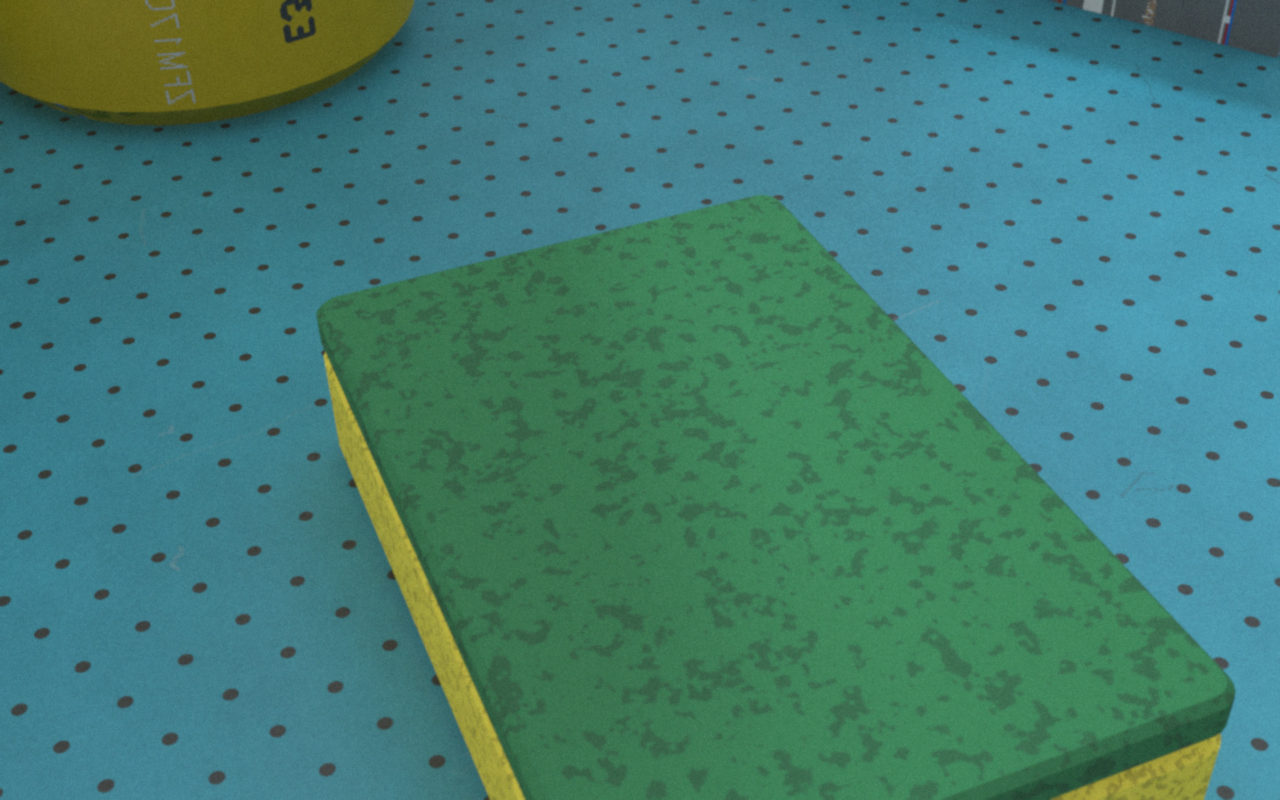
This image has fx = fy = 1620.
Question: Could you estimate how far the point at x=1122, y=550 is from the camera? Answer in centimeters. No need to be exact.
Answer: 21 cm

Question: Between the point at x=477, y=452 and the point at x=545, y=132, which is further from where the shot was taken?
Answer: the point at x=545, y=132

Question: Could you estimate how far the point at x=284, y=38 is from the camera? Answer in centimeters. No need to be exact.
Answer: 30 cm

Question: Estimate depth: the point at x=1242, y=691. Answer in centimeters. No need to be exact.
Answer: 19 cm

